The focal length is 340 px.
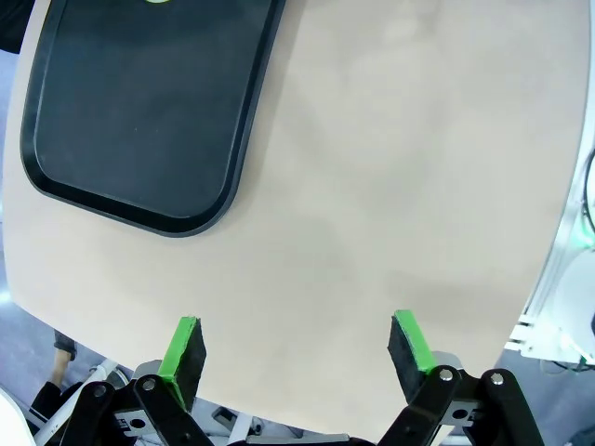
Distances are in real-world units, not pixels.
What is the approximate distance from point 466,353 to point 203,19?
381 millimetres

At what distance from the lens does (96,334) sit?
0.33 meters

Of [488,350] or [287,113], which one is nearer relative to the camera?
[287,113]

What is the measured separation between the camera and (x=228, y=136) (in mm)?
256

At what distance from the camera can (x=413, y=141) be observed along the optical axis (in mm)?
242

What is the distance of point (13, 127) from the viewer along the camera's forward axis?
11.26 inches

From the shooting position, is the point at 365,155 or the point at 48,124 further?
the point at 48,124

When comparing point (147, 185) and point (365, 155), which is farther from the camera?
point (147, 185)

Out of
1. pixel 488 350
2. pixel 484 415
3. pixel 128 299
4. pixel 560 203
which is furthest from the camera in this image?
pixel 128 299

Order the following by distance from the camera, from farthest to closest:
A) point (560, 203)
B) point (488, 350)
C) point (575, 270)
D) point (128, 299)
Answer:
point (575, 270)
point (128, 299)
point (488, 350)
point (560, 203)

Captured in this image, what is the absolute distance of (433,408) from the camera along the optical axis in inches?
3.12

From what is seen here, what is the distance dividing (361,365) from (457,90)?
25.4 cm

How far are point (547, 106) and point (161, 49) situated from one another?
33.5cm

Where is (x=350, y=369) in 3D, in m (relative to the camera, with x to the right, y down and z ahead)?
(0.051, 0.132, 0.296)

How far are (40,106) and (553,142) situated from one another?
19.86 inches

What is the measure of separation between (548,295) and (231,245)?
43.1 centimetres

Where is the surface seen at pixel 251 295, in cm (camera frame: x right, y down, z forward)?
(-3.9, 5.9, 29.0)

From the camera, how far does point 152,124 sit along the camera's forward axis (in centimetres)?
26.2

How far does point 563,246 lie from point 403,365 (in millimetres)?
413

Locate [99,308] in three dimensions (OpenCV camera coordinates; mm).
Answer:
(-217, 87, 320)

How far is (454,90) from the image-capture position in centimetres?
22.8

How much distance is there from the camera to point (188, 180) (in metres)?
0.27

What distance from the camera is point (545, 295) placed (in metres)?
0.38
